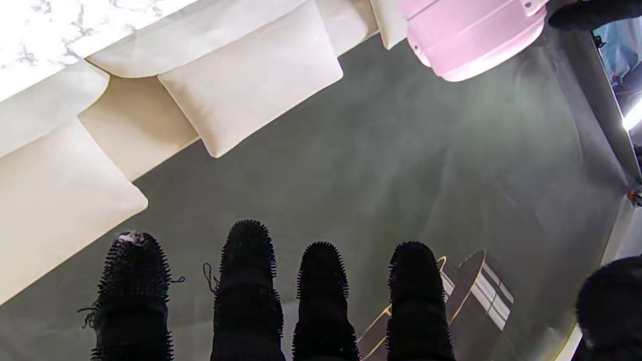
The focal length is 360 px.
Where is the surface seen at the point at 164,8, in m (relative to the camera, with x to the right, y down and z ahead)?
(-0.169, -0.186, 0.403)

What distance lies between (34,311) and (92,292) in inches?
2.51

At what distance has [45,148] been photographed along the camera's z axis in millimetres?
468

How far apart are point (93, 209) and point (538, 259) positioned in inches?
39.20

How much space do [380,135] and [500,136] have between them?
387 mm

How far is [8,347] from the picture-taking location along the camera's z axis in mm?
417

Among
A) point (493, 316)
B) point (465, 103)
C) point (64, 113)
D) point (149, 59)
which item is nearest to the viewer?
point (64, 113)

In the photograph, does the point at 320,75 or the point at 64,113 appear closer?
the point at 64,113

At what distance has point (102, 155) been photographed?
50.4cm

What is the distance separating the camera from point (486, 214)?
89.3cm

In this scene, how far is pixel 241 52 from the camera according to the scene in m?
0.619

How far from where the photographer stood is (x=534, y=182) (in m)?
0.981

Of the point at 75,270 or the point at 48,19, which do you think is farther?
the point at 75,270

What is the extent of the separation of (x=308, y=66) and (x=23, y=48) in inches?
17.87

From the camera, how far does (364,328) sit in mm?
701

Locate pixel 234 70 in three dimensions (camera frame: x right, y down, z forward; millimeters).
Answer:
(-144, -182, 612)

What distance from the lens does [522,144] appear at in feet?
3.223

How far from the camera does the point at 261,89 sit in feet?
2.092

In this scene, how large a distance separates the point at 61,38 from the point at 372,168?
0.561 metres

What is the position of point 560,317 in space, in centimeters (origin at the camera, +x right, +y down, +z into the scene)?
(62.4, 35.6, 91.6)

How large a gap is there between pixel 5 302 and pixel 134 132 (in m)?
0.263

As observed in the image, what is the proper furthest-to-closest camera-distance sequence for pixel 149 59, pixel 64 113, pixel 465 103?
pixel 465 103, pixel 149 59, pixel 64 113

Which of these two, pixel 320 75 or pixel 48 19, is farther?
pixel 320 75
